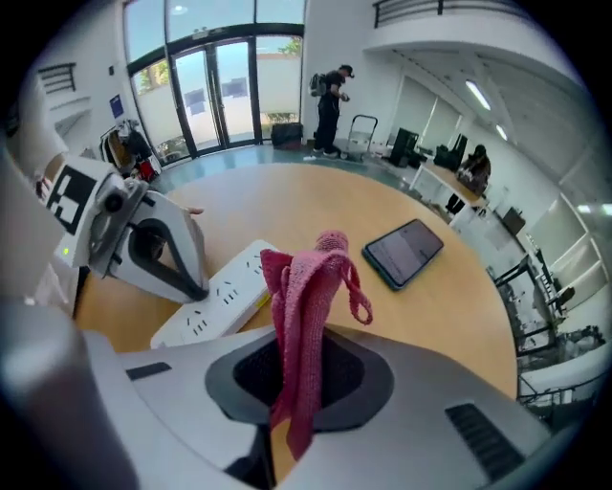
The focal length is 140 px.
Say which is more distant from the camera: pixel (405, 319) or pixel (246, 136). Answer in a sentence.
Pixel (246, 136), it's more distant.
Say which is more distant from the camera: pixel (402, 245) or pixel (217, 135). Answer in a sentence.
Pixel (217, 135), it's more distant.
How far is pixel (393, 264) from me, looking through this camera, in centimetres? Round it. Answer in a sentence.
It's roughly 18 centimeters from the lens.
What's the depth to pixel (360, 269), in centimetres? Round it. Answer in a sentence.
That's 19 centimeters.
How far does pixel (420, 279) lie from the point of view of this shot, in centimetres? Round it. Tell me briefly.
Estimated at 18 centimeters.
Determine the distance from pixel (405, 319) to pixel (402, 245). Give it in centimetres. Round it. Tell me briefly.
Around 11 centimeters, point to point.
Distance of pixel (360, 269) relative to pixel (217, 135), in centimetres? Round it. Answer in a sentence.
It comes to 399 centimeters.
